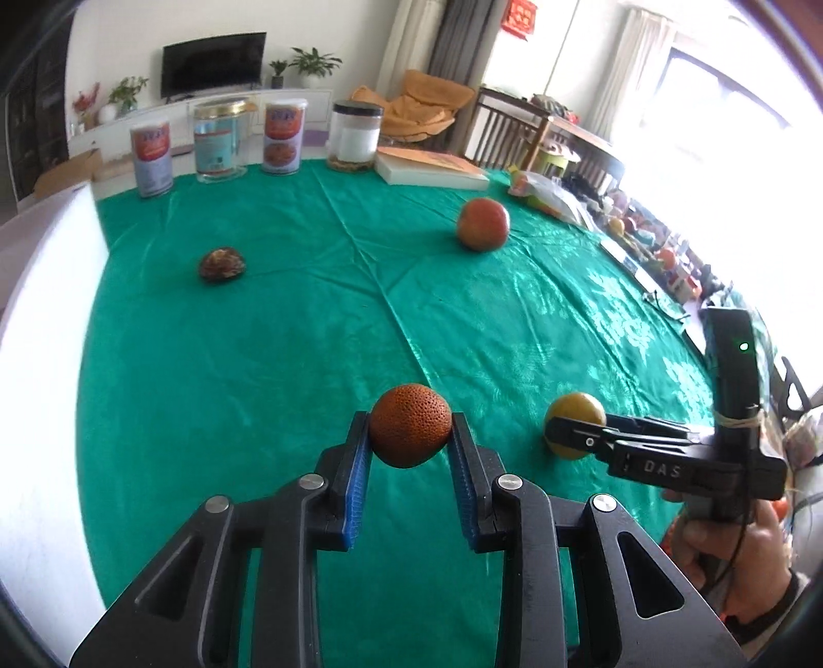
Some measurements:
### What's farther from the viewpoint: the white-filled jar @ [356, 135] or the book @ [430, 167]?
book

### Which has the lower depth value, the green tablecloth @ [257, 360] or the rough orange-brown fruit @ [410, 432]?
rough orange-brown fruit

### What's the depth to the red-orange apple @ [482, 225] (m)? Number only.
0.340

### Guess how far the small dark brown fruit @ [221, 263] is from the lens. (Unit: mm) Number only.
241

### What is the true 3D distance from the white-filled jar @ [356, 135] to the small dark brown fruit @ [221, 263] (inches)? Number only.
12.8

